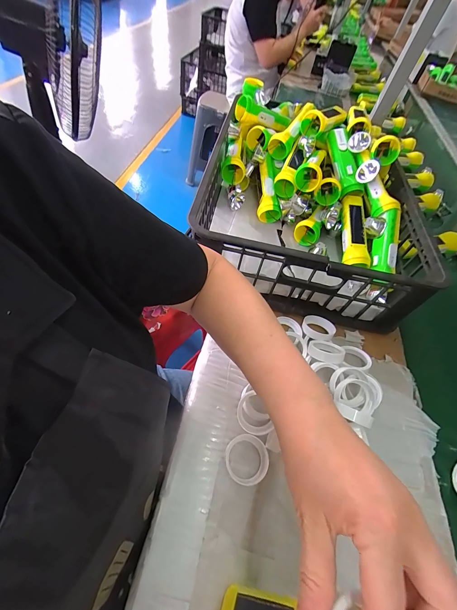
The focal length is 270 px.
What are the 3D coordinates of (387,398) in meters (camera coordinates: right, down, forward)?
(0.236, 0.139, 0.409)

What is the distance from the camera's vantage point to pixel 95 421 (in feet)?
0.600

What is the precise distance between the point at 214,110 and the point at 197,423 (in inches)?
50.33

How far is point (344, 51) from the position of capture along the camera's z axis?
2.331ft

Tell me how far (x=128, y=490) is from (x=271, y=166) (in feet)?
1.904

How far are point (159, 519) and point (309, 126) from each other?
66.1 centimetres

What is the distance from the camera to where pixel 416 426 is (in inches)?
15.14

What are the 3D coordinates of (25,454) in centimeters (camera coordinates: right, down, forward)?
(-11.1, 8.2, 15.1)

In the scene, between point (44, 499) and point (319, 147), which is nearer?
point (44, 499)

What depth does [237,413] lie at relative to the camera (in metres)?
0.365

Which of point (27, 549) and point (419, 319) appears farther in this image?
point (419, 319)

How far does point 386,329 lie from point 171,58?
7.662 ft

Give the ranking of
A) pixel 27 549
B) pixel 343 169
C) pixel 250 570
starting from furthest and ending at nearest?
pixel 343 169 → pixel 250 570 → pixel 27 549

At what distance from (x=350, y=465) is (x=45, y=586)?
0.612 feet

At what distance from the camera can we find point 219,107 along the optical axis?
1146 mm

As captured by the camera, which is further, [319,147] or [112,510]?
[319,147]

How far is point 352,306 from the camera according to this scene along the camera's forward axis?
0.455 meters

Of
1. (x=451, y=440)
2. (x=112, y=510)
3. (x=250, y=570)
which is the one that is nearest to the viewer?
(x=112, y=510)

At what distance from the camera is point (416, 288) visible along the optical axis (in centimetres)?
37.8

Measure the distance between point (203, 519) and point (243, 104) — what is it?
657 mm

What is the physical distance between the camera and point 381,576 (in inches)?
5.61

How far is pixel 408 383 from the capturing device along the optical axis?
42.2 centimetres

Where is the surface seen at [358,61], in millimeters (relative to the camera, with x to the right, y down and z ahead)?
(392, -732, 828)
